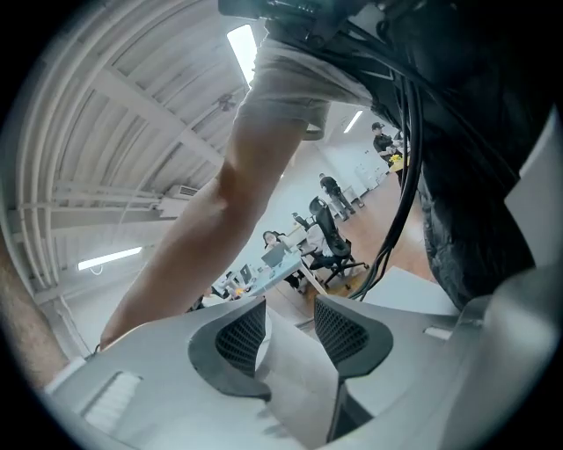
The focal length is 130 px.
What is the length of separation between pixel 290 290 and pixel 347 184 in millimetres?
3882

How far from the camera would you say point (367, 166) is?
13.712ft

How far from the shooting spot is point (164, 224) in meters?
2.240

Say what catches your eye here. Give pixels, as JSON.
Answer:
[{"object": "lamp", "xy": [295, 383]}]

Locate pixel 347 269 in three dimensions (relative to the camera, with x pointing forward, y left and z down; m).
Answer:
(1.825, -0.928, 0.636)

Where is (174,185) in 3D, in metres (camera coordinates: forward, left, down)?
(1.925, 1.964, -0.734)

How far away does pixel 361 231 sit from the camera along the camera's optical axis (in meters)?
2.507

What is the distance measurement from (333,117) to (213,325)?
5.003m

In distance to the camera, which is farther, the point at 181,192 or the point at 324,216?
the point at 181,192

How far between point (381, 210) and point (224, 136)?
11.586 feet

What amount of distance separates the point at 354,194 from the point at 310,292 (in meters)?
3.705

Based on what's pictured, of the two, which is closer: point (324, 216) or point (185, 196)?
point (324, 216)

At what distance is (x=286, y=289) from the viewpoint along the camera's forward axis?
2.623 meters

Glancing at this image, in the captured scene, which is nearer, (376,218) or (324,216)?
(324,216)

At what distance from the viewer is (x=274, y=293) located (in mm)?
2805

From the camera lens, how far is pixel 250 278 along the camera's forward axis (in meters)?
1.877

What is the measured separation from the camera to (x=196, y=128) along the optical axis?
1.483m

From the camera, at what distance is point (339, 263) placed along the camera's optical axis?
66.06 inches
